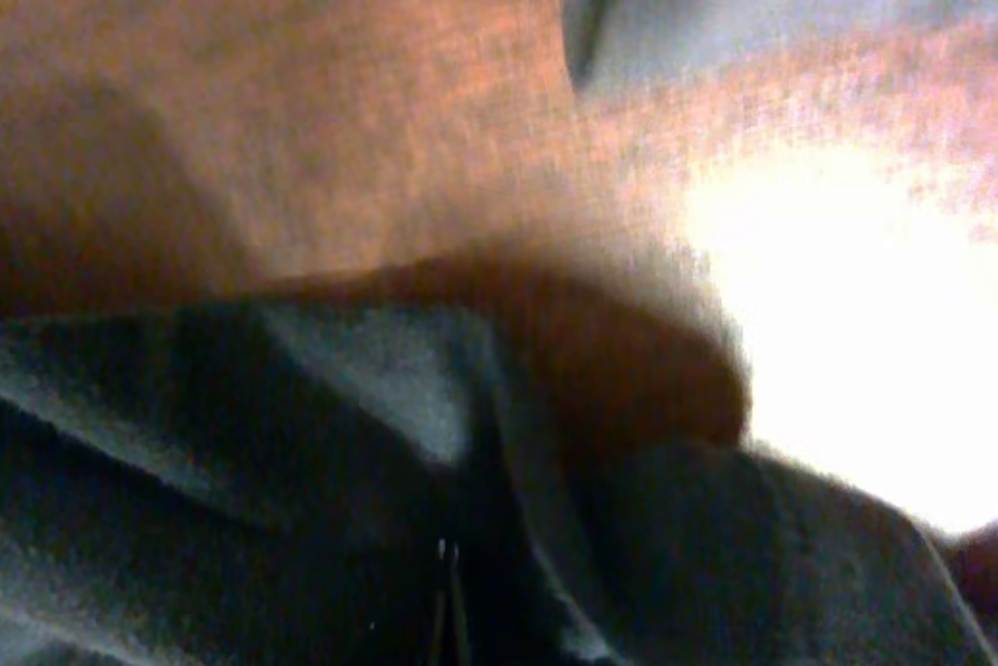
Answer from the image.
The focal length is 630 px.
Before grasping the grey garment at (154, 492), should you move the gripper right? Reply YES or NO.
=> NO
